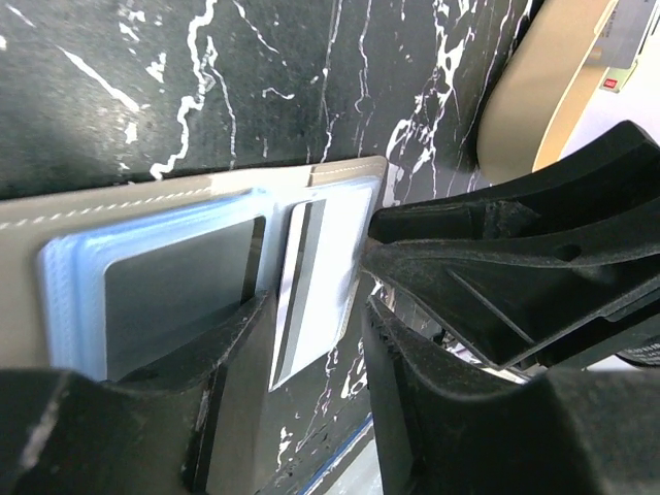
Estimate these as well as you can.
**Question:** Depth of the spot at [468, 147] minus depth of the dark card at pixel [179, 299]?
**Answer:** 15.9 cm.

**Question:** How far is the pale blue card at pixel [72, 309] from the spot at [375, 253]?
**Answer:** 11.7 cm.

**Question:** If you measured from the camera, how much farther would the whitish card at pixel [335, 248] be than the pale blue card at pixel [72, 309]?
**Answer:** 8.4 cm.

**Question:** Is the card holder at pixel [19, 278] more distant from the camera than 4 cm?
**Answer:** Yes.

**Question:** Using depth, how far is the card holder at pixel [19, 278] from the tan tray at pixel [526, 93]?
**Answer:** 26.8 cm.

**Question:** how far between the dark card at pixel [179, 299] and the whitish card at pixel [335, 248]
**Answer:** 7.8 cm.

